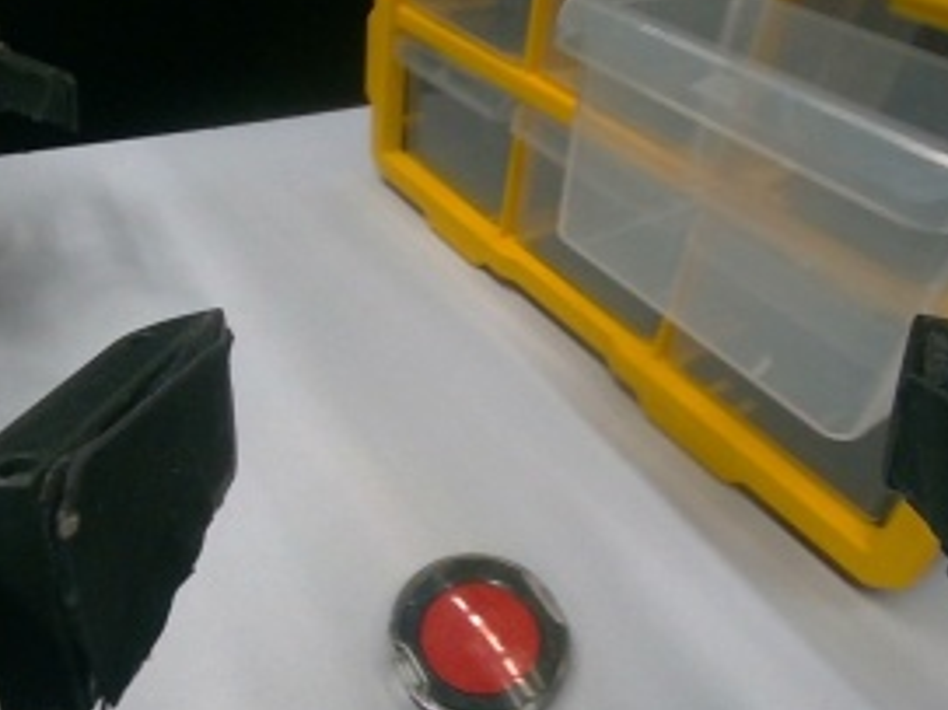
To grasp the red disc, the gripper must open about 3.8 cm.
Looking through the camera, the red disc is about 25.7 cm away.
